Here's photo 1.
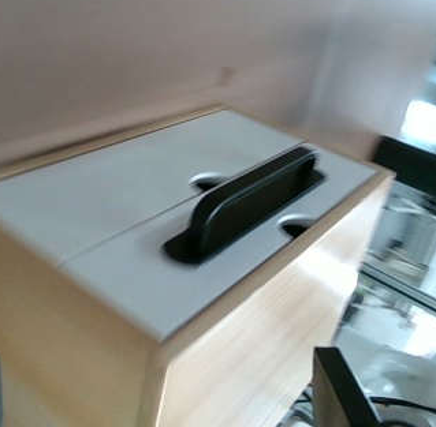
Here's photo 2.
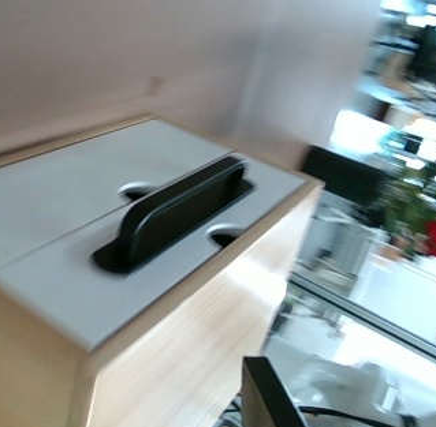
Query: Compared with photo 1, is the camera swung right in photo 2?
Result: yes
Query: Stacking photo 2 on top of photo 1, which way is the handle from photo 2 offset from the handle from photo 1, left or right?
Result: left
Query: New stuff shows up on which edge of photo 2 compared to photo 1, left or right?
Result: right
